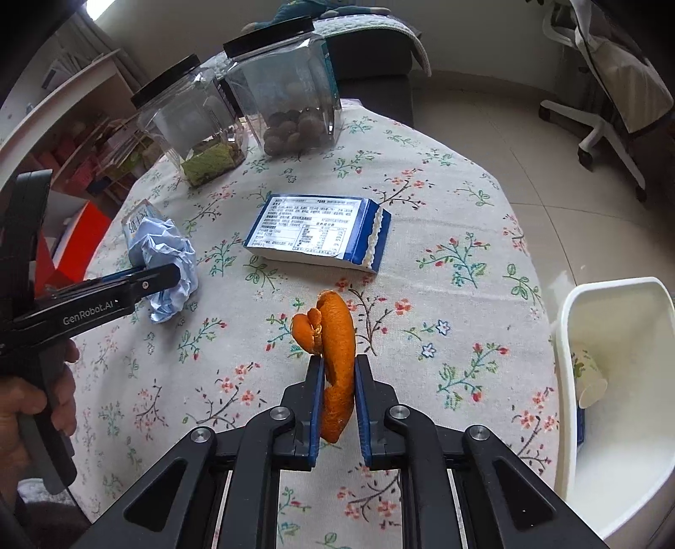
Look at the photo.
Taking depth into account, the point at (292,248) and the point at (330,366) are 10.0cm apart.
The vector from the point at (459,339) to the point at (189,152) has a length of 34.4cm.
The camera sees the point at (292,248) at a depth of 18.0cm.
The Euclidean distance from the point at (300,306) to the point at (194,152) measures 24.8cm.
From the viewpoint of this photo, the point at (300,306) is 18.0cm away.
